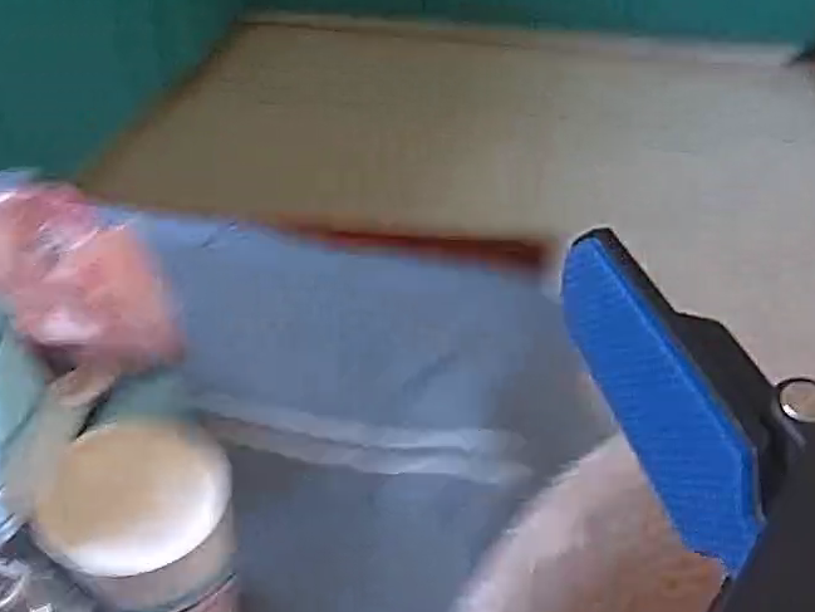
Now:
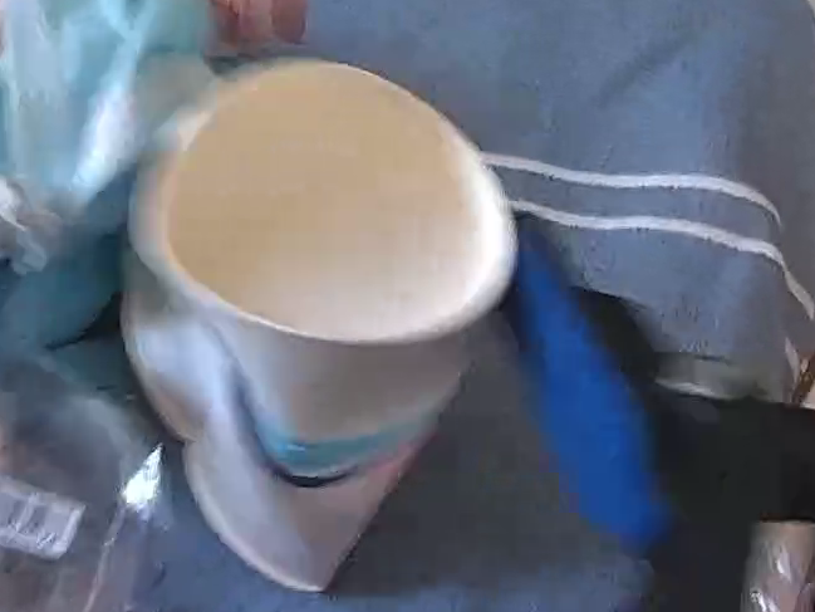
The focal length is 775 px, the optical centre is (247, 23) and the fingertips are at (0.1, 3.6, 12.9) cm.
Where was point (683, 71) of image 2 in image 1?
[461, 373]
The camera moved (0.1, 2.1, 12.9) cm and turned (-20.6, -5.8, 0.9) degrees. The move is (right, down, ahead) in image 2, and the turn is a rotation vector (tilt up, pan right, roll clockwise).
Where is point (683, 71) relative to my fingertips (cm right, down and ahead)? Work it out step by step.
Same point in image 1: (461, 373)
Lens distortion: too large to triangulate
Estimated depth ≈ 19.8 cm
Right of the camera ≈ 12.6 cm
Down from the camera ≈ 1.4 cm
Offset = (right, down, depth) − fingertips = (12.6, 1.4, 19.8) − (0.1, 3.6, 12.9) = (12.5, -2.2, 6.9) cm
Between the fingers? no
